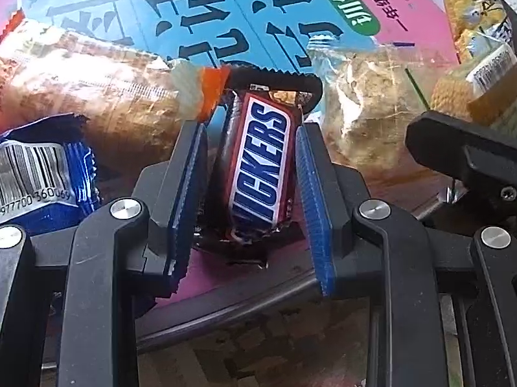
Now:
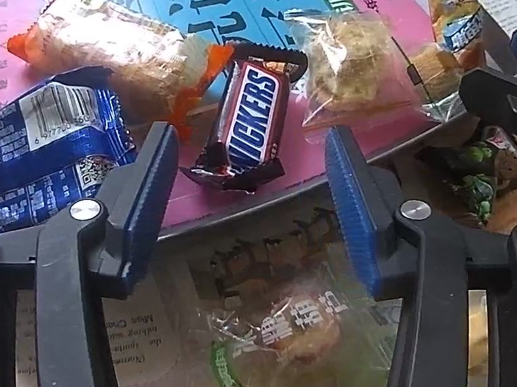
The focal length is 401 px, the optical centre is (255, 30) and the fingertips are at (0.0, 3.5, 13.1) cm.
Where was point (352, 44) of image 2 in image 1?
[373, 96]
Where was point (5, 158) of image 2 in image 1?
out of view
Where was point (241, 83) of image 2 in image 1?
[244, 121]
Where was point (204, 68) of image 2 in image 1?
[200, 103]
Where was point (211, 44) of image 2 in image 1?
[206, 70]
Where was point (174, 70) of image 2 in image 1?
[166, 111]
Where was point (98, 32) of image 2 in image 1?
[63, 73]
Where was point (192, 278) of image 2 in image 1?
[198, 362]
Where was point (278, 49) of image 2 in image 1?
[287, 74]
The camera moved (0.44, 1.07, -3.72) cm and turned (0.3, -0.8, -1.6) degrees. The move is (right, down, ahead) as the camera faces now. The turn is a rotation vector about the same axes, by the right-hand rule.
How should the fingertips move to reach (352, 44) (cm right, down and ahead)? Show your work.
In image 1: (373, 96)
Lens distortion: too large to triangulate
Depth by eye: about 18.0 cm
Right of the camera = (x - centre x) * depth / focal length = (352 - 255) * 18.0 / 401 = 4.4 cm
Down from the camera = (y - centre y) * depth / focal length = (44 - 30) * 18.0 / 401 = 0.6 cm
From the fingertips = (right, down, depth) - fingertips = (4.4, 0.6, 18.0) - (0.0, 3.5, 13.1) = (4.4, -2.9, 4.9) cm
Between the fingers? no
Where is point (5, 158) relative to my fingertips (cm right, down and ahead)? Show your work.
In image 1: out of view, so can't triangulate
Depth by eye: about 11.9 cm
Right of the camera: about -9.0 cm
Down from the camera: about 4.6 cm
From the fingertips = (right, down, depth) - fingertips = (-9.0, 4.6, 11.9) - (0.0, 3.5, 13.1) = (-9.0, 1.1, -1.2) cm
Between the fingers? no
